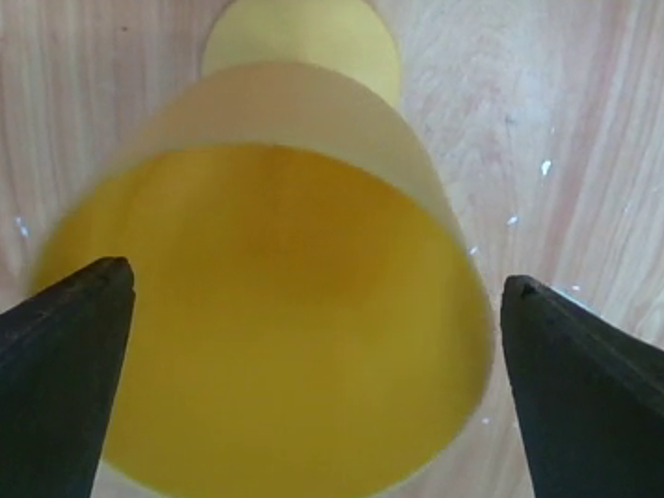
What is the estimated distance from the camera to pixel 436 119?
11.05 inches

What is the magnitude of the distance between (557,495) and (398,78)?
0.185 meters

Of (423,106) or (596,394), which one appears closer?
(596,394)

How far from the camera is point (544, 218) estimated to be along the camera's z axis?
0.303 metres

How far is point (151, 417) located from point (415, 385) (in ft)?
0.193

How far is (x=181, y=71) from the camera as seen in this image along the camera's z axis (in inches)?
10.63

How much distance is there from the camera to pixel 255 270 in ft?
0.650

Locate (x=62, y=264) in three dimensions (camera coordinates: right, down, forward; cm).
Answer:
(-5.5, 0.3, 14.8)

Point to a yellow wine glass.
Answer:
[266, 331]

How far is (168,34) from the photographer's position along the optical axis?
0.862ft

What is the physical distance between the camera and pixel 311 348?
18.6cm

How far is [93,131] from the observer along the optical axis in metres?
0.282

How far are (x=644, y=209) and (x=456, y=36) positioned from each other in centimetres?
11.0

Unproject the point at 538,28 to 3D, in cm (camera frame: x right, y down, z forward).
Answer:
(7.6, -8.1, 26.3)

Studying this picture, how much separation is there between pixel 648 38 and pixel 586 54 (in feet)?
0.075

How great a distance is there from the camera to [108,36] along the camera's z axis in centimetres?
26.3

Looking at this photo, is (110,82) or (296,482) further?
(110,82)
